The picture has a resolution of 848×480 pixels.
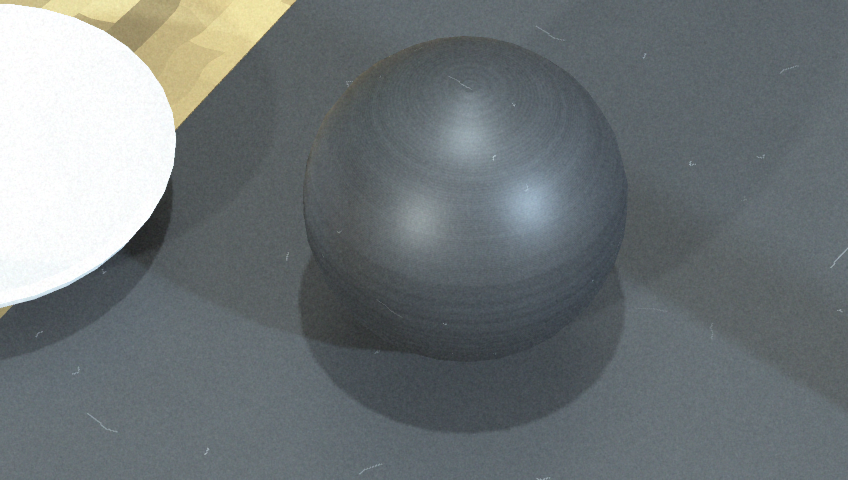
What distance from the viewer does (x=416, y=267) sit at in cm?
49.1

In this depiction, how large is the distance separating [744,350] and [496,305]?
7.0 cm

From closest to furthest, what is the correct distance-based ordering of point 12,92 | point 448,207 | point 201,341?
point 448,207 < point 201,341 < point 12,92

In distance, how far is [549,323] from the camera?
0.506 m

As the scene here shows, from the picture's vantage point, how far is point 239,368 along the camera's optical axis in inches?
20.97

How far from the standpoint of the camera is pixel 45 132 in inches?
22.42

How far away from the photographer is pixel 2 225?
55.1 centimetres

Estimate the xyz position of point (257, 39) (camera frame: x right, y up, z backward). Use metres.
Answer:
(-0.039, 0.047, -0.595)

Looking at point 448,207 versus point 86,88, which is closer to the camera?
point 448,207

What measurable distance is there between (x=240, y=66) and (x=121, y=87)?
0.035m

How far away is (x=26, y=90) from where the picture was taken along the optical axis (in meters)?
0.575

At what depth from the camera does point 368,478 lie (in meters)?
0.515

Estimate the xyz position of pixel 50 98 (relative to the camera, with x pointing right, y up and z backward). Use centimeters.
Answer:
(-8.5, 3.2, -57.4)

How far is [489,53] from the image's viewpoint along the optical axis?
50.4 cm

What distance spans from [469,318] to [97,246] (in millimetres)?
91

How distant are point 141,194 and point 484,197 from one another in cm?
9.3

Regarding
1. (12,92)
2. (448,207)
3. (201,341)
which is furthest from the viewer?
(12,92)

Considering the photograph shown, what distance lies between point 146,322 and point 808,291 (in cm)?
14.3

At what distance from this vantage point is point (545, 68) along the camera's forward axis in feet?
1.662

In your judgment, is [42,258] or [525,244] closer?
[525,244]

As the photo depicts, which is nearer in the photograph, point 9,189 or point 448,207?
point 448,207

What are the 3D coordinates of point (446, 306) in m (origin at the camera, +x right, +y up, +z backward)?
(0.004, -0.013, -0.495)

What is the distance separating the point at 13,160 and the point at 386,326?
10.8cm
